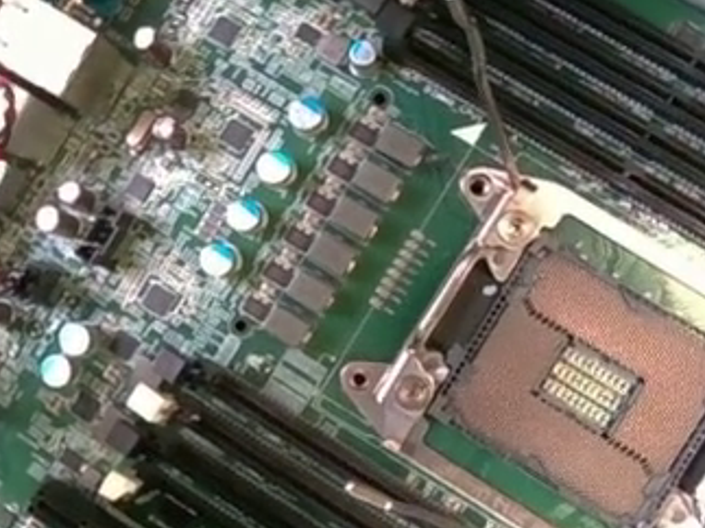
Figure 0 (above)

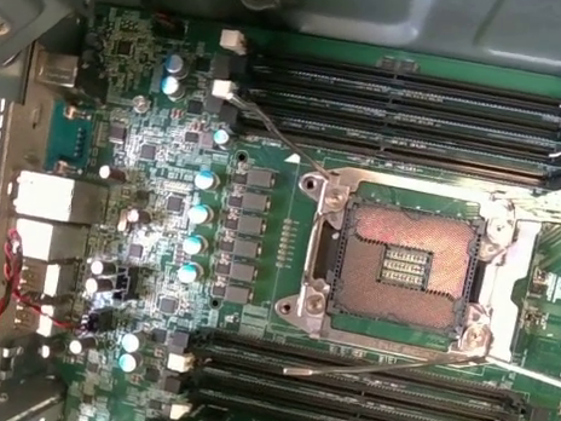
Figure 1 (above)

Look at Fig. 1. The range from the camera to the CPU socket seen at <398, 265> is twenty-one centimetres.
